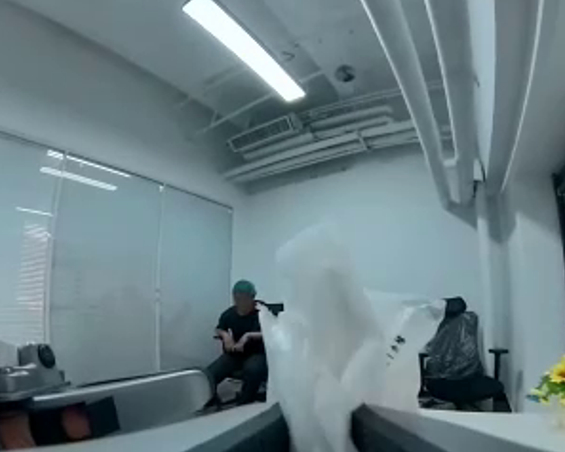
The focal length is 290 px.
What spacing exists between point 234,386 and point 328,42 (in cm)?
342.5

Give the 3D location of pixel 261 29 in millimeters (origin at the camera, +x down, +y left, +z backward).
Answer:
(-1810, 231, -2459)

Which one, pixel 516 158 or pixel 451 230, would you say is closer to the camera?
pixel 516 158

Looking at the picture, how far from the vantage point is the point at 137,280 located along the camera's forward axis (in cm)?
283.6

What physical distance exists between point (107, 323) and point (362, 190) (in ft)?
9.962

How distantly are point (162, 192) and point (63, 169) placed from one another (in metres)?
1.077

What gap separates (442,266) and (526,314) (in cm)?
126.9

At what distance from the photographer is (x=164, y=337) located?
9.624 feet

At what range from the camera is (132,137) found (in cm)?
299.0

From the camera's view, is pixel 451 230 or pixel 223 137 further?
pixel 223 137

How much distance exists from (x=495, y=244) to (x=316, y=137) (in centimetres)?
214.1

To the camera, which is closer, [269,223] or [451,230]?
[451,230]

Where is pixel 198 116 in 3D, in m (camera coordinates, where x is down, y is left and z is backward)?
(-1.450, 1.116, -3.762)

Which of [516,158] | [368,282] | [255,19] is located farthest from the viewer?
[368,282]

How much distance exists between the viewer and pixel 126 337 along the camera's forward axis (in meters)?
2.600

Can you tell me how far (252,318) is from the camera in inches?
103.10

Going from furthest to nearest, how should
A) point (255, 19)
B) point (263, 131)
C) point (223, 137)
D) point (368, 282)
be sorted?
point (223, 137)
point (263, 131)
point (368, 282)
point (255, 19)

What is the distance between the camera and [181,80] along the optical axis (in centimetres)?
317.0

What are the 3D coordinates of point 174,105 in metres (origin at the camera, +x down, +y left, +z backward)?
(-1.497, 1.347, -3.456)

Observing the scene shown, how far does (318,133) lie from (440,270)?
1977 millimetres

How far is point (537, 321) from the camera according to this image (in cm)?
126.5

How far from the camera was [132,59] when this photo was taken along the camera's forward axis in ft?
9.304

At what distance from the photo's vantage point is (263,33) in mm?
2494
